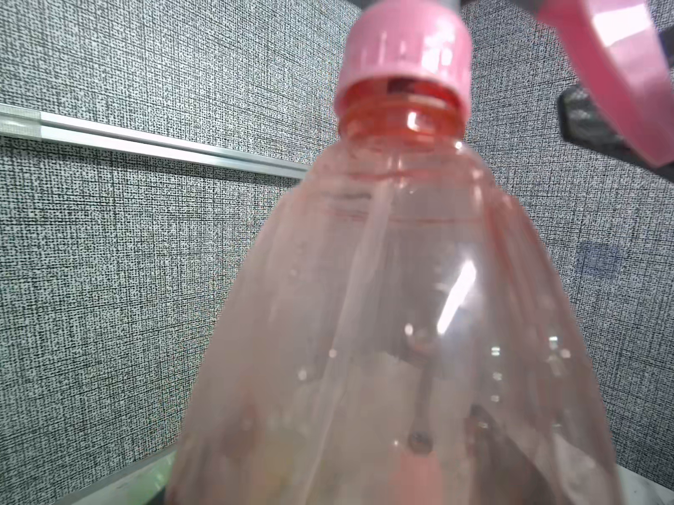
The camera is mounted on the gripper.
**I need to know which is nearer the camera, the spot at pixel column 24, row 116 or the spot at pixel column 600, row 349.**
the spot at pixel column 24, row 116

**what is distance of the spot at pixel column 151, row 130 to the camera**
approx. 42.6 cm

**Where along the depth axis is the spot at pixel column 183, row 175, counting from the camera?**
approx. 46.4 cm

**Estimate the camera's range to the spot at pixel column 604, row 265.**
approx. 51.2 cm

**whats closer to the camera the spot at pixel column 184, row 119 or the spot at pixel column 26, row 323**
the spot at pixel column 26, row 323

